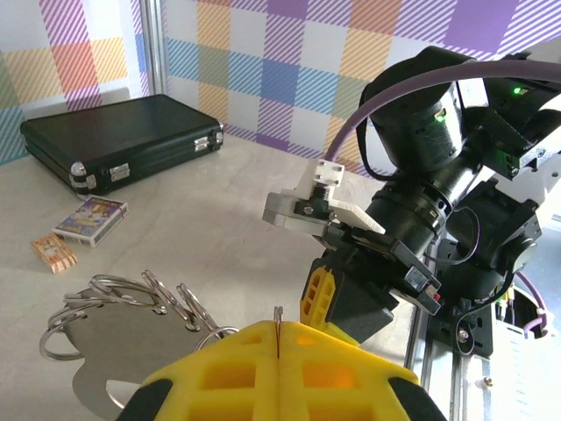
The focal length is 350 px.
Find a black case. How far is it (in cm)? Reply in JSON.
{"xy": [103, 148], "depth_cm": 54.7}
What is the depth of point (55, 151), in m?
0.533
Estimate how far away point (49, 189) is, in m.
0.553
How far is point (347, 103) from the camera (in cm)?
73.4
